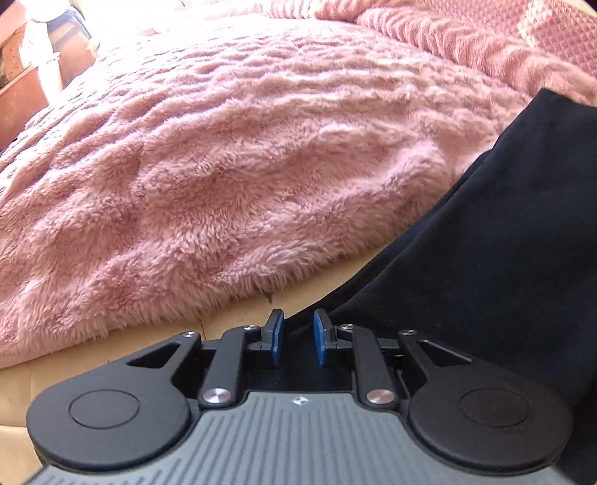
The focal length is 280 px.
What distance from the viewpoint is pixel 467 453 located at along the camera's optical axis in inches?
1.43

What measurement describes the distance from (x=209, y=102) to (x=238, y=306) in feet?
0.737

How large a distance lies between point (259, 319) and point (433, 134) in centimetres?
24.5

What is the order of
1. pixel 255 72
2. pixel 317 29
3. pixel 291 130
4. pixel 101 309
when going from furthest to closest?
1. pixel 317 29
2. pixel 255 72
3. pixel 291 130
4. pixel 101 309

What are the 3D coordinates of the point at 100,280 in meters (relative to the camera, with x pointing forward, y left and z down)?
(0.163, 0.144, 0.023)

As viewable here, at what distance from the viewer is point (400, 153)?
0.231 meters

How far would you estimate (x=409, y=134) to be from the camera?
0.246 meters

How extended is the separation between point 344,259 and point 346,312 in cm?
4.9

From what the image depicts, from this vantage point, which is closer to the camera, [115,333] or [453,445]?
[453,445]

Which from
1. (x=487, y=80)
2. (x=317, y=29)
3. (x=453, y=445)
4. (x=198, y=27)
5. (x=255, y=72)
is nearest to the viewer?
(x=453, y=445)

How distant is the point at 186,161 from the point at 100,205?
85mm

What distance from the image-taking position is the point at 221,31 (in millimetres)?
837

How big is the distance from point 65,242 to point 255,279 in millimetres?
171

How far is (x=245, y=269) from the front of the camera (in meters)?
0.177

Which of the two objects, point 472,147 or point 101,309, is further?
point 472,147

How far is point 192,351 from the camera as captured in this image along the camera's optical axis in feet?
0.271

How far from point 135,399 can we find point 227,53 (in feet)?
1.957

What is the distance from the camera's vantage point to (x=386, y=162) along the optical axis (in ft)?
0.750

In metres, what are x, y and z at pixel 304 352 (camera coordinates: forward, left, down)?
(0.155, -0.003, 0.060)

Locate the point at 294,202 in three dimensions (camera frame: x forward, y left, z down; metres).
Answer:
(0.199, 0.003, -0.034)

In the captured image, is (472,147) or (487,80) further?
(487,80)

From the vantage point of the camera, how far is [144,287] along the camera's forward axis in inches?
6.50

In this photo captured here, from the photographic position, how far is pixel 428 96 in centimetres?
30.5
